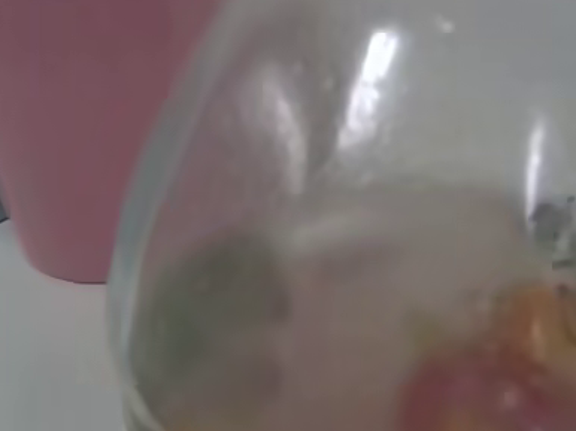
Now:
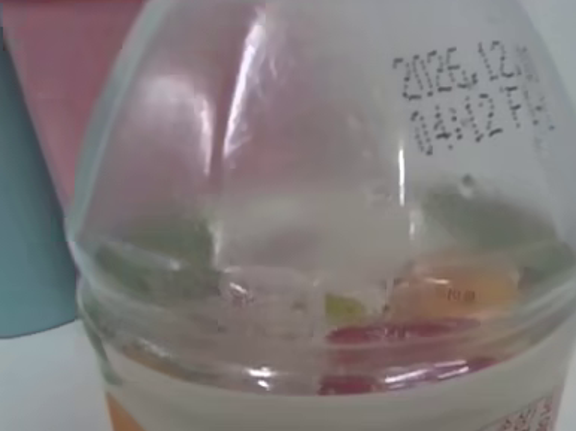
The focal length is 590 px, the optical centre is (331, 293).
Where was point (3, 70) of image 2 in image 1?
out of view
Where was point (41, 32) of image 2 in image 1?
out of view
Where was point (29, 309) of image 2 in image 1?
out of view
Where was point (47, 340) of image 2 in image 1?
out of view
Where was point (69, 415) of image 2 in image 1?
out of view
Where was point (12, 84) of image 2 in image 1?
out of view
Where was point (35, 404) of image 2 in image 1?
out of view
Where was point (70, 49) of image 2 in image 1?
out of view
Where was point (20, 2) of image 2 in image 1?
out of view
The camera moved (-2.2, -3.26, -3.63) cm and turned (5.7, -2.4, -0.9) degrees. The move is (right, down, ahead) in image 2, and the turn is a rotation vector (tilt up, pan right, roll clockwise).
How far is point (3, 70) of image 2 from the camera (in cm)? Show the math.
In image 1: out of view, so can't triangulate
Depth by eye ≈ 34.6 cm
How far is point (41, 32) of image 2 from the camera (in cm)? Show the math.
In image 1: out of view, so can't triangulate
Depth by eye ≈ 27.2 cm
